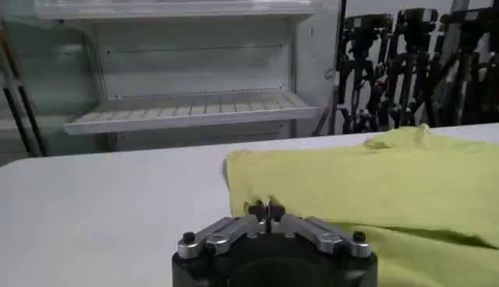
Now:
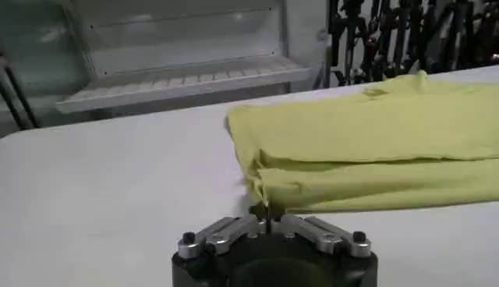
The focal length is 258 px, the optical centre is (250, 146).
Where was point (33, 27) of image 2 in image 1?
[53, 52]
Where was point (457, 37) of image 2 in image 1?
[463, 86]
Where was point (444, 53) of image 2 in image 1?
[451, 97]
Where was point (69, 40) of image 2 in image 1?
[86, 63]
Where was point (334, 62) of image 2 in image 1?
[340, 100]
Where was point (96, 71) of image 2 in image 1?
[107, 94]
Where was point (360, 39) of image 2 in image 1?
[367, 81]
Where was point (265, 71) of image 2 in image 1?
[271, 106]
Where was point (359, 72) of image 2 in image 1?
[365, 113]
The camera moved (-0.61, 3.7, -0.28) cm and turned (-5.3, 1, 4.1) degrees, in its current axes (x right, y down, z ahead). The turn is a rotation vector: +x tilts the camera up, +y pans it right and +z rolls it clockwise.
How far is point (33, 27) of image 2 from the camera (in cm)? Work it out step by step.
Match in image 1: (53, 52)
Lens distortion: small
With the camera's turn undone = (53, 52) rotated by (5.3, -1, -4.1) degrees = (31, 38)
Disparity in y = 38 - 27 = 11 px
Pixels from centre = 38 - 146 = -108 px
Depth = (focal length · move down - pixels from centre · move ahead) / disparity = (258 · 3.7 - (-108) · (-0.28)) / 11 = (954.6 - 30.24) / 11 = 924.36 / 11 = 84.0 cm
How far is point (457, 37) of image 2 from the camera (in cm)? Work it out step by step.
Match in image 1: (463, 86)
Lens distortion: small
With the camera's turn undone = (463, 86) rotated by (5.3, -1, -4.1) degrees = (456, 46)
Disparity in y = 46 - 37 = 9 px, too small to triangulate
Depth ≈ 112.9 cm
